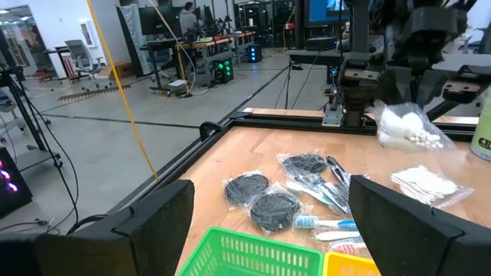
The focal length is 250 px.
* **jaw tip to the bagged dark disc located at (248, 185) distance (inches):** 15.5
